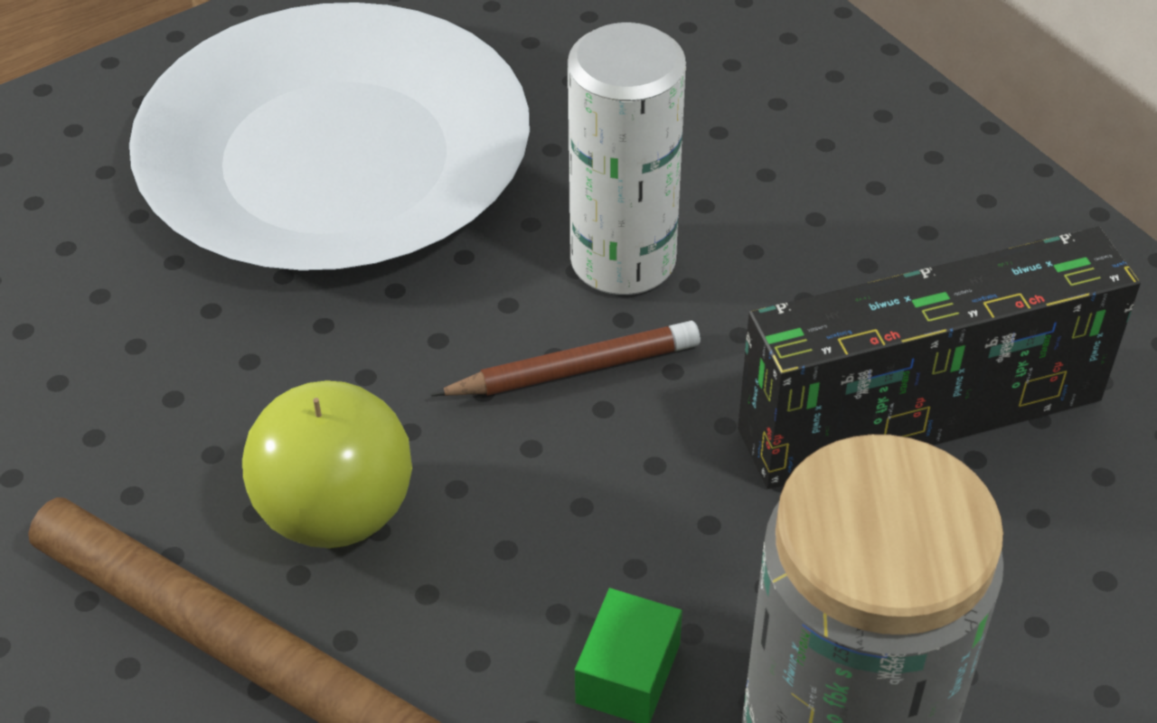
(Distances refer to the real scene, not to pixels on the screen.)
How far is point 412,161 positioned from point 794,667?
16.46 inches

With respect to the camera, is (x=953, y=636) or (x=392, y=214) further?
(x=392, y=214)

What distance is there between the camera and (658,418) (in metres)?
0.838

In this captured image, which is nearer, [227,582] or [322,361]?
[227,582]

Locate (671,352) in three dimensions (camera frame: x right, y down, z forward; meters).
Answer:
(0.045, -0.005, 0.861)

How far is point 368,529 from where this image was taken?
0.765 meters

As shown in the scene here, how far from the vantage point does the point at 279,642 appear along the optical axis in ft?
2.394

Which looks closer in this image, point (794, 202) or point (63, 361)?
point (63, 361)

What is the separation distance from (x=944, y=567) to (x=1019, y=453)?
0.242 meters

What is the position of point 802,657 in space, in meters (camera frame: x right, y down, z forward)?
(0.078, 0.103, 0.622)

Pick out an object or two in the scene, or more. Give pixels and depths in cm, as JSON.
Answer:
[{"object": "box", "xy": [935, 351], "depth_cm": 77.2}, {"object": "plate", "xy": [329, 136], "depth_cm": 96.3}]

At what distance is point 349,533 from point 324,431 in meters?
0.046

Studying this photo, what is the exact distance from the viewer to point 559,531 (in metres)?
0.796

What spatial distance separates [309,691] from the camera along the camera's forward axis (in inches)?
28.25

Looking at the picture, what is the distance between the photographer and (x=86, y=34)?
7.760 ft

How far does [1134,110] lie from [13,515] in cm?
68.6

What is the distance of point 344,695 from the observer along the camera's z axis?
0.713m

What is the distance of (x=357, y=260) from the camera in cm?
87.4
